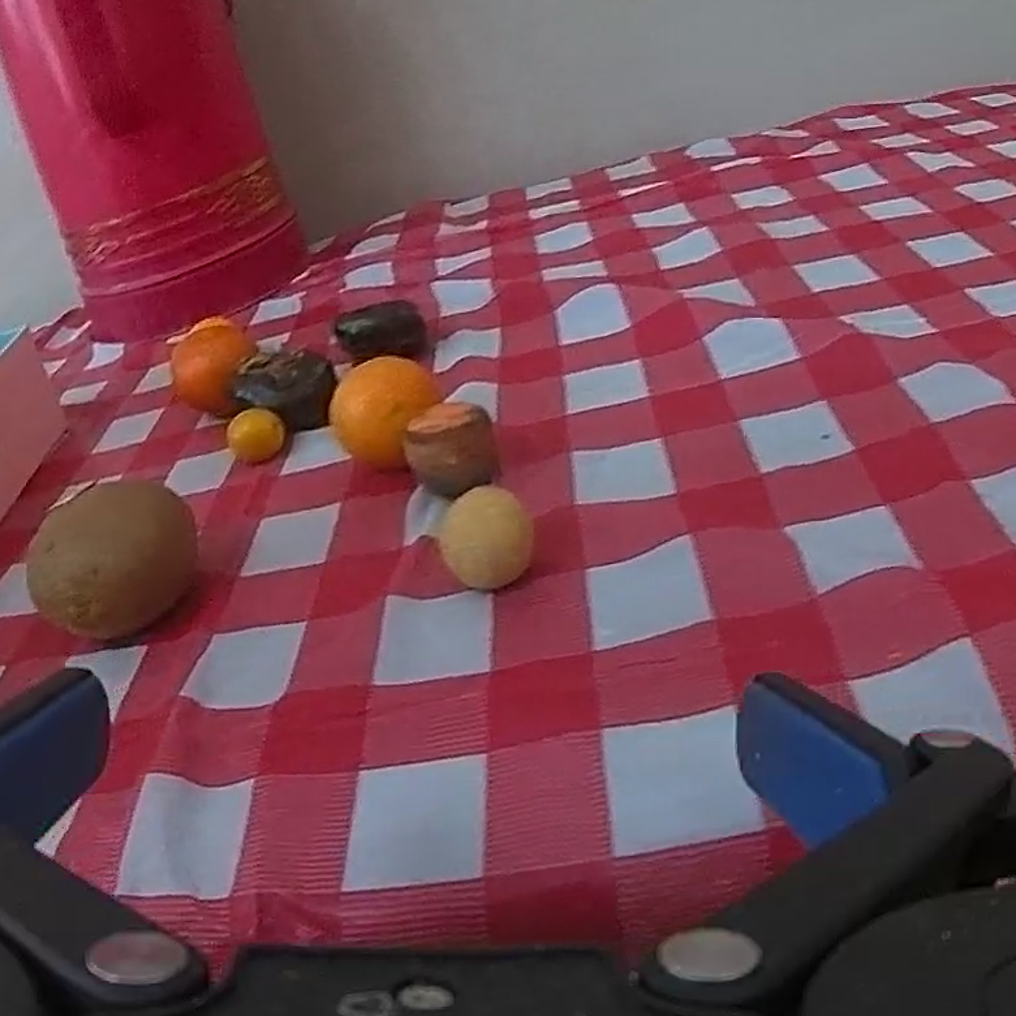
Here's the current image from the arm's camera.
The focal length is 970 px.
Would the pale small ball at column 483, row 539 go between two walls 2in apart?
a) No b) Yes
b
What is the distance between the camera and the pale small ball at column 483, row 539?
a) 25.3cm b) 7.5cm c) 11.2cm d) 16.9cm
a
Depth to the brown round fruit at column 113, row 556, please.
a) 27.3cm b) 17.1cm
a
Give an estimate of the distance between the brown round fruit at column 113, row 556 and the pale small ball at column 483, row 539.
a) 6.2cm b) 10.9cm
b
